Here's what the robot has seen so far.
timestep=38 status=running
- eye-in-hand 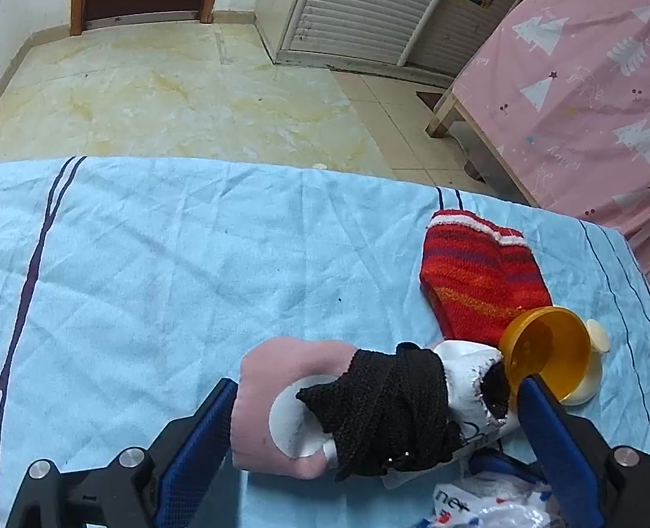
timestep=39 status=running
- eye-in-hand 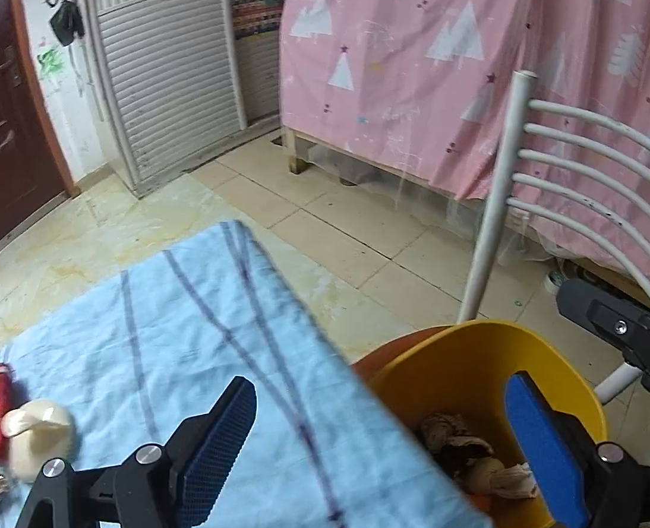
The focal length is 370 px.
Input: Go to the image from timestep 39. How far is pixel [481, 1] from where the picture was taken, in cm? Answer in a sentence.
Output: It's about 82.9 cm away.
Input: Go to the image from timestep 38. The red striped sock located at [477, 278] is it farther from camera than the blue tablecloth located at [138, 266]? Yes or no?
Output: yes
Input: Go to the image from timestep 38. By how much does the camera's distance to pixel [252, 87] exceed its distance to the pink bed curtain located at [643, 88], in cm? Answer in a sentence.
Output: It's 70.2 cm deeper.
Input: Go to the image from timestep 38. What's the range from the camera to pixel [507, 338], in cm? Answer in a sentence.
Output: It's 12.5 cm away.
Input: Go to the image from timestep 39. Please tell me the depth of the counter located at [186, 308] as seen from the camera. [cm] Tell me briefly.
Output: Maybe 24.7 cm.
